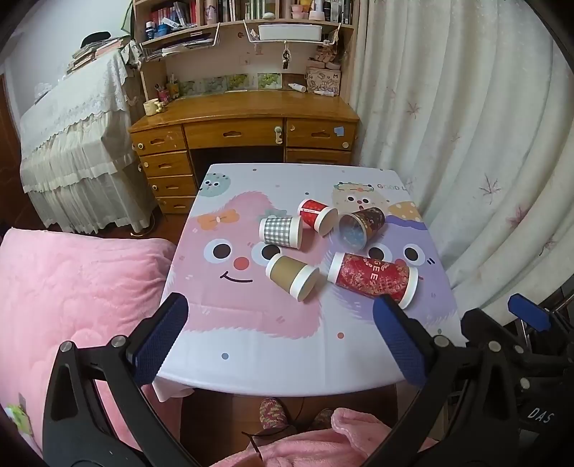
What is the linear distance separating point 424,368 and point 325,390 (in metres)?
0.39

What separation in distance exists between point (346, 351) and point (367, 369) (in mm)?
64

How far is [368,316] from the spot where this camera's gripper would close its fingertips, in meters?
0.40

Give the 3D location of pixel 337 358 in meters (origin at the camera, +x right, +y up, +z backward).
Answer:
(0.112, -0.261, -0.388)

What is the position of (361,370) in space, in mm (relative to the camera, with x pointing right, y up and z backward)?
(161, -285, -367)

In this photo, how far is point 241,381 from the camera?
13.32 inches

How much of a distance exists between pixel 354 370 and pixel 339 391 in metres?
0.05

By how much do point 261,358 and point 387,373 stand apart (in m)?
0.27

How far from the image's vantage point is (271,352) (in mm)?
393

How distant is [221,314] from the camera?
1.447 feet

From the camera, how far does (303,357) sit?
0.39 meters

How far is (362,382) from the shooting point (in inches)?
13.72

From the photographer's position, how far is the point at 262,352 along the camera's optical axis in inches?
15.41

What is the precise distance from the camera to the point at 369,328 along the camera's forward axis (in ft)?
1.40

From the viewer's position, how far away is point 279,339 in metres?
0.41

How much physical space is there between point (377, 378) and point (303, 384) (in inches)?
6.08

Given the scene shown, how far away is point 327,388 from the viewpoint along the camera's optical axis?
344 mm

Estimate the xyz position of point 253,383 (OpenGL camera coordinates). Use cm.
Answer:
(-5.5, -28.4, -33.8)

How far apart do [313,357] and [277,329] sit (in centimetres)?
9.5
